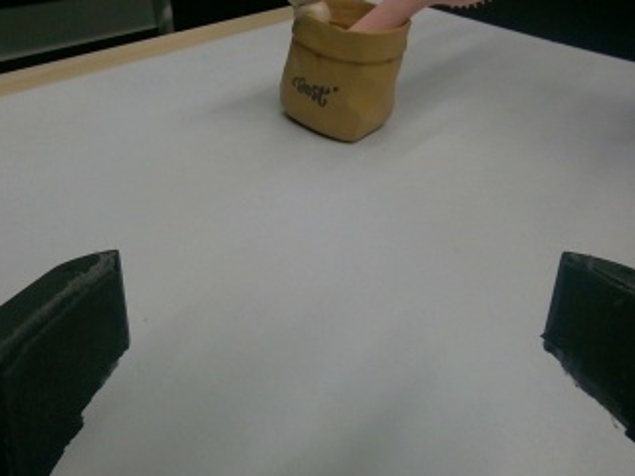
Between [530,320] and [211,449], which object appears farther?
[530,320]

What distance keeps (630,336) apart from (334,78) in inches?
9.85

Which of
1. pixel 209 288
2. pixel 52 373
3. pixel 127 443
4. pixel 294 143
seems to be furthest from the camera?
pixel 294 143

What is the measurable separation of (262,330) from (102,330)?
117mm

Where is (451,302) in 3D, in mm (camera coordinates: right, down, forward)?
(65, 32, 213)

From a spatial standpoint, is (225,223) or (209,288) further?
(225,223)

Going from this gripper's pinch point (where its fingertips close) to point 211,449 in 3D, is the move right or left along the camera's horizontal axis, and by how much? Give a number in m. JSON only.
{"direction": "left", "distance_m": 0.042}

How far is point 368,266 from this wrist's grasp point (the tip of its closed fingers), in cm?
11.4

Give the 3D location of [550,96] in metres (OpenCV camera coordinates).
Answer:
(0.224, -0.137, 0.424)

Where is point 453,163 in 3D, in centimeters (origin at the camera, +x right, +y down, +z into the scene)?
(9.6, -5.3, 31.1)

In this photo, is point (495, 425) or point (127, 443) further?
point (495, 425)

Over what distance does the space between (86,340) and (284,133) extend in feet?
0.867

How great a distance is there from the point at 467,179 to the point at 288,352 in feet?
0.602

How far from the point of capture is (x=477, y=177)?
30.1cm

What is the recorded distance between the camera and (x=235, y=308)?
0.642 feet

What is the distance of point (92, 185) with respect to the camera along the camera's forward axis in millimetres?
250

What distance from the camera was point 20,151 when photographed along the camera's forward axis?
0.267 metres

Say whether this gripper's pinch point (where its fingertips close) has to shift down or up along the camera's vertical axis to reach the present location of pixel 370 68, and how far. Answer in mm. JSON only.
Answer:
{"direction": "up", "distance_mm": 117}

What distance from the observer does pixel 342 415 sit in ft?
0.539

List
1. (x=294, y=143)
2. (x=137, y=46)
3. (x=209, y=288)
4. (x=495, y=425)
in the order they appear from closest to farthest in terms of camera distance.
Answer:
(x=495, y=425), (x=209, y=288), (x=294, y=143), (x=137, y=46)

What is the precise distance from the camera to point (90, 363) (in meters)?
0.073

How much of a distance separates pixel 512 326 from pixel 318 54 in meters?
0.201

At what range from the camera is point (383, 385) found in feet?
0.575

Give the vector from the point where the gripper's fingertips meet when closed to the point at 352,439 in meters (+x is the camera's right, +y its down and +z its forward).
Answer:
(0.008, 0.066, 0.044)

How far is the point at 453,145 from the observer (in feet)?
1.084

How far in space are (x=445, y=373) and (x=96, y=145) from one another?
25.4 cm

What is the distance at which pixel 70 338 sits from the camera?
6.8 centimetres
